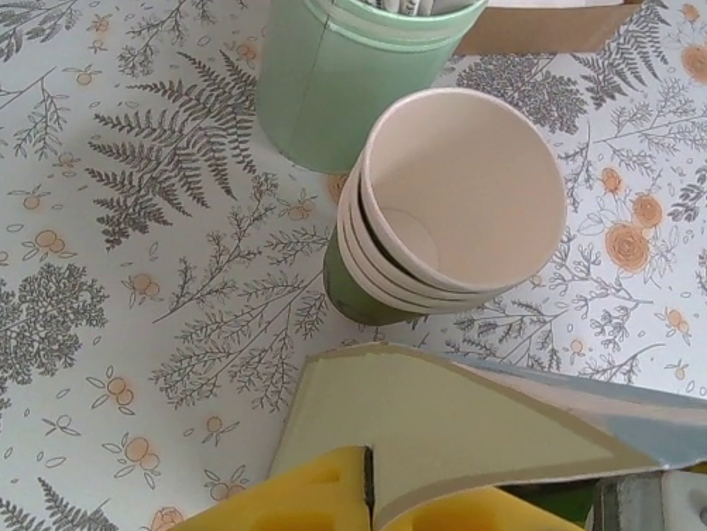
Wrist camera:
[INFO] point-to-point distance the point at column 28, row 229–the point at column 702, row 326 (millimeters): 480
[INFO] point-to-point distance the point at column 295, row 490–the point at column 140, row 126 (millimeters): 333
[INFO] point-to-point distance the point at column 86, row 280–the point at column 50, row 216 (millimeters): 45
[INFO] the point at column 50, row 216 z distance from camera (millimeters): 328
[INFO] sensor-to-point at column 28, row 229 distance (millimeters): 323
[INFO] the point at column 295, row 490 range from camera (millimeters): 75
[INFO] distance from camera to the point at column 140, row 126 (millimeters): 357
